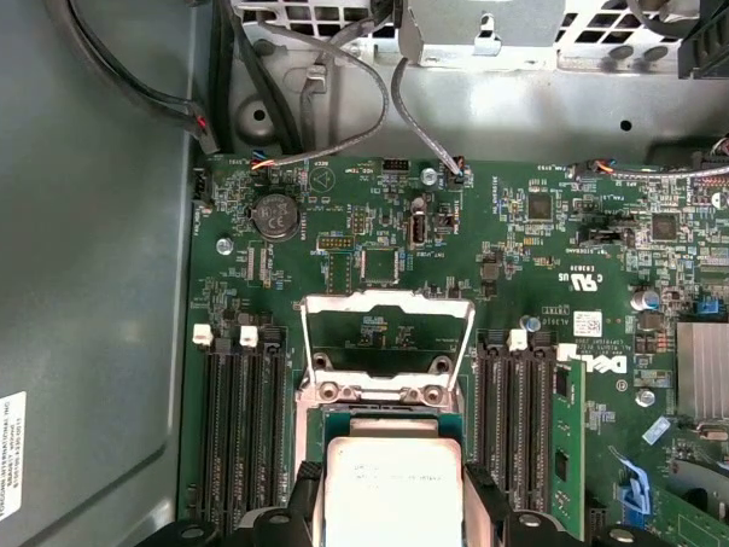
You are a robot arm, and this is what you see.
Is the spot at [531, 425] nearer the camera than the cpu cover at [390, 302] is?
no
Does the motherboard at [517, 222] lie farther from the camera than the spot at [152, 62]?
yes
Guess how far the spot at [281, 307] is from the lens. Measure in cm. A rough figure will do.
about 22 cm
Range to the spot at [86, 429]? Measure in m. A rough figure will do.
about 0.15 m
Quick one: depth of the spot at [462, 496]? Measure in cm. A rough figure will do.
about 14 cm
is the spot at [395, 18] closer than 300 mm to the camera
yes
